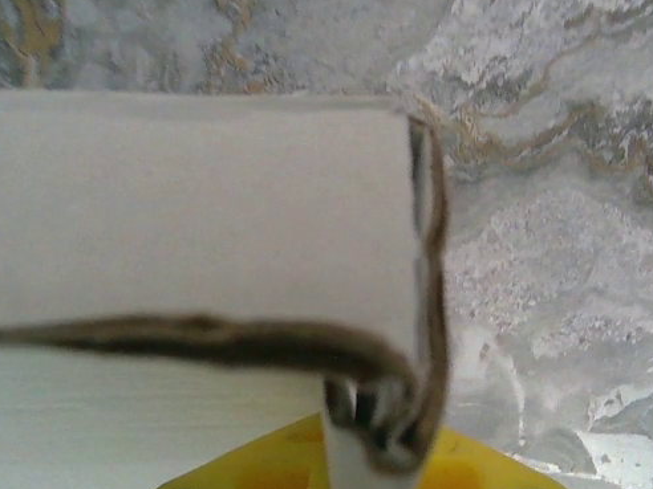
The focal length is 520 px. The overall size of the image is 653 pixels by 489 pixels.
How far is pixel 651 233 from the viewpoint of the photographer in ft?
0.53

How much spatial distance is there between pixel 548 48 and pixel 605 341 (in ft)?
0.31

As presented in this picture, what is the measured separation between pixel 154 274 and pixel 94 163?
28 millimetres

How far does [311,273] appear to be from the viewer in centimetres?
11.4

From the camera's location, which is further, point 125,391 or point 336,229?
point 125,391

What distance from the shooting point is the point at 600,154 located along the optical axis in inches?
6.08

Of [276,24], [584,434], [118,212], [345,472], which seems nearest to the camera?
[345,472]

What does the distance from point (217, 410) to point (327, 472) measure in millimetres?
81

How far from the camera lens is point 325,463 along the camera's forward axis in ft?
0.24

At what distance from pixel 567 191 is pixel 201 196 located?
0.11m

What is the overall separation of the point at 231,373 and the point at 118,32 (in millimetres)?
93

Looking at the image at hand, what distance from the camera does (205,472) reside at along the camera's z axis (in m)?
0.07

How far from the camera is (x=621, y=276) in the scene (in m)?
0.16

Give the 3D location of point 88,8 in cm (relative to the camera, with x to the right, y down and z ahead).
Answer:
(-5.9, -5.9, 13.0)

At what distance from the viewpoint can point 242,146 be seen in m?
0.12

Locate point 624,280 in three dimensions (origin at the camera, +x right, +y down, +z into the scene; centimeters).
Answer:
(9.6, 1.2, 16.1)

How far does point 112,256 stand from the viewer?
4.47 inches

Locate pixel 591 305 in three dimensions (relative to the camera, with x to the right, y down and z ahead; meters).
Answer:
(0.084, 0.019, 0.161)

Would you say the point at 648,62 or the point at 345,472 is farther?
the point at 648,62

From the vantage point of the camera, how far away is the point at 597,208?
157 millimetres

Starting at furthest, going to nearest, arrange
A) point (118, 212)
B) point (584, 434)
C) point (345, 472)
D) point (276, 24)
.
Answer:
point (584, 434)
point (276, 24)
point (118, 212)
point (345, 472)

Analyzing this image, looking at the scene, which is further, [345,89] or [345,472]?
[345,89]

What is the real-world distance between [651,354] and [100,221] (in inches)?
6.69
